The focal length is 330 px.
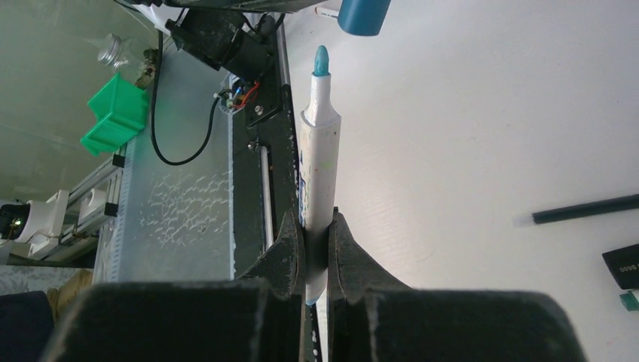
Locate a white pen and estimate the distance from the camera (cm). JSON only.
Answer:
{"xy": [316, 151], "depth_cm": 10.0}

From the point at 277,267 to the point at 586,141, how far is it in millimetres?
270

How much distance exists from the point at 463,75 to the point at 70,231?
3.069 ft

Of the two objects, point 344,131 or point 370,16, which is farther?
point 344,131

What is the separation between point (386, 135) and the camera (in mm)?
352

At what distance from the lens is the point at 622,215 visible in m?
0.220

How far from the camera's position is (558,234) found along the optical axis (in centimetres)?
23.8

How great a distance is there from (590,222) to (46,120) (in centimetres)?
272.5

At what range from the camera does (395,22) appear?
0.389 meters

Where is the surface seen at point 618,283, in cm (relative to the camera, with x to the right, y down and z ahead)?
(19.1, 6.6, 20.8)

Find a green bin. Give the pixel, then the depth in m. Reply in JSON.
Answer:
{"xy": [117, 109], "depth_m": 0.701}

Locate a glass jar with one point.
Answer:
(113, 49)

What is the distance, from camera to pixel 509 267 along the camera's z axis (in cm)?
25.1

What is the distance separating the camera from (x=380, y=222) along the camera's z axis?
0.329 m

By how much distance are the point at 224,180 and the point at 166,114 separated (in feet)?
0.995

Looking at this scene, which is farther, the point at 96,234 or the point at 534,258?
the point at 96,234

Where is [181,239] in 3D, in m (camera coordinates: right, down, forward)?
(-0.230, 0.095, 0.527)

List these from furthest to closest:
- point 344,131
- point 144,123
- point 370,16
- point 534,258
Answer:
point 144,123
point 344,131
point 534,258
point 370,16

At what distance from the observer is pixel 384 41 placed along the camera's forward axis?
1.279 feet

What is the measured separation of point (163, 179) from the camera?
24.54 inches

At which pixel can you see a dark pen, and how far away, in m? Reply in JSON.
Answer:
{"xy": [584, 210], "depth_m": 0.229}
